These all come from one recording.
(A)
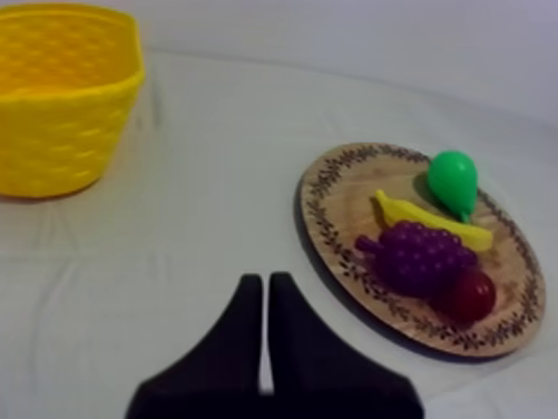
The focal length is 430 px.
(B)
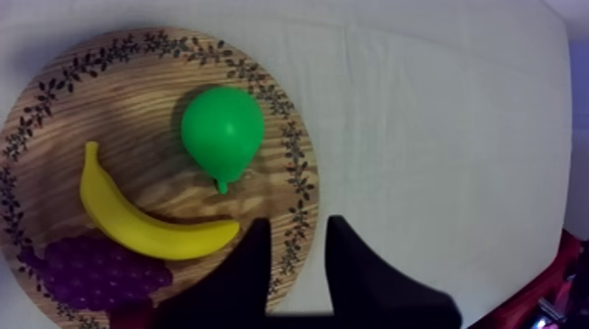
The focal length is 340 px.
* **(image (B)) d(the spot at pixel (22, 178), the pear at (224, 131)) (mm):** 195
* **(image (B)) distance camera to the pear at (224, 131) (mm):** 262
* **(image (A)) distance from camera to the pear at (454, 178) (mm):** 508
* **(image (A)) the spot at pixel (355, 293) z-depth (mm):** 374
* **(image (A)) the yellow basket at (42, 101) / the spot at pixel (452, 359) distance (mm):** 411
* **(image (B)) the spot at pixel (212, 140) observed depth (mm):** 264
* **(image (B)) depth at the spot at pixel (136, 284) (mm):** 252
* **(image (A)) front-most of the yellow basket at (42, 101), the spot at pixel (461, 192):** yellow basket at (42, 101)
